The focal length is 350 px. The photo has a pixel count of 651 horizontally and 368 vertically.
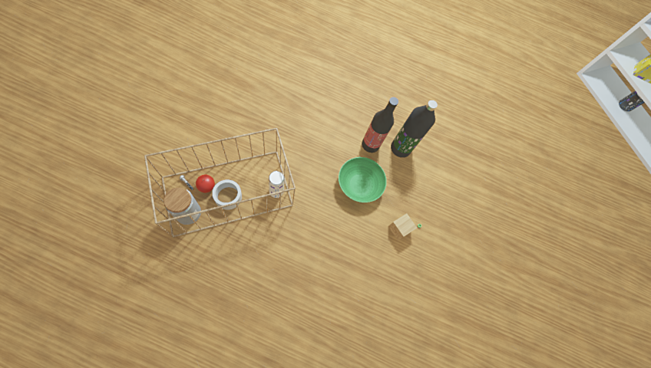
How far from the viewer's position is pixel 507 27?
5.757 feet

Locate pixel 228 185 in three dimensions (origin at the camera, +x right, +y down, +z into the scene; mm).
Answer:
(-348, 4, 1239)

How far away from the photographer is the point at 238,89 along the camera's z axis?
141.4 centimetres

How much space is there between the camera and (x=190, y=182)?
124.5cm

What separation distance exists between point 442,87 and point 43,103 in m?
1.602

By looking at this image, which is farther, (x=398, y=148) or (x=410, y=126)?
(x=398, y=148)

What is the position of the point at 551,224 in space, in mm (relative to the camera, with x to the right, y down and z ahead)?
(899, 160, 1376)

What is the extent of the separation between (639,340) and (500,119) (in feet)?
3.172

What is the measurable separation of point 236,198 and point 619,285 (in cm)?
146.9

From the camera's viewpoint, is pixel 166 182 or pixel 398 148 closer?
pixel 166 182

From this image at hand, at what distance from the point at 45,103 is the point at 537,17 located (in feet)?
7.509

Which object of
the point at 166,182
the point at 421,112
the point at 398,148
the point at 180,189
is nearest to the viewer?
the point at 180,189

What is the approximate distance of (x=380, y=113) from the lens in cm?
119.6

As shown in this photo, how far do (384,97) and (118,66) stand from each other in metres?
1.093

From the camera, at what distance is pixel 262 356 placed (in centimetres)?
107.3

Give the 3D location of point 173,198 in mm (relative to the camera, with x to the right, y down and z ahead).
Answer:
(-467, 44, 1066)

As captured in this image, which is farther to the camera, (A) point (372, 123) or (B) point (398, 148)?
(B) point (398, 148)

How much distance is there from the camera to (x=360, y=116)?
56.85 inches

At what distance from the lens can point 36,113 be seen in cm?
126.3

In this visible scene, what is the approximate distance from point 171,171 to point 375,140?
2.469 feet

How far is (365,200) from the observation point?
127.4cm

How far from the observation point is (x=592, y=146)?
1.548m

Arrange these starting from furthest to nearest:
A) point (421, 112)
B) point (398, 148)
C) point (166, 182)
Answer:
1. point (398, 148)
2. point (166, 182)
3. point (421, 112)
